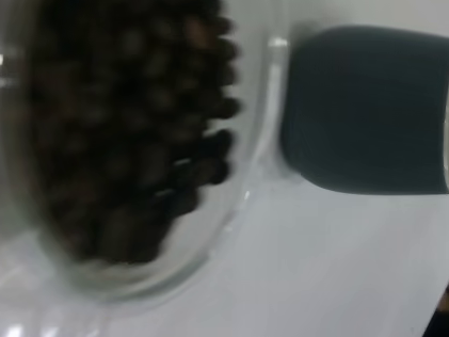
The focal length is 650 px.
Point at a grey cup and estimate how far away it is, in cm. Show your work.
Position in the image: (370, 110)
Endpoints: (363, 193), (371, 27)
Size in the image = sqrt((371 - 363)^2 + (193 - 27)^2) = 166 px
True size ≈ 9.0 cm
Distance from the camera = focal length * true size / size in the image = 650 * 9.0 / 166 = 35.2 cm
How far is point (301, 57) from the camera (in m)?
0.356
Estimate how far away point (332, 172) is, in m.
0.338
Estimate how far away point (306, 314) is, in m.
0.419
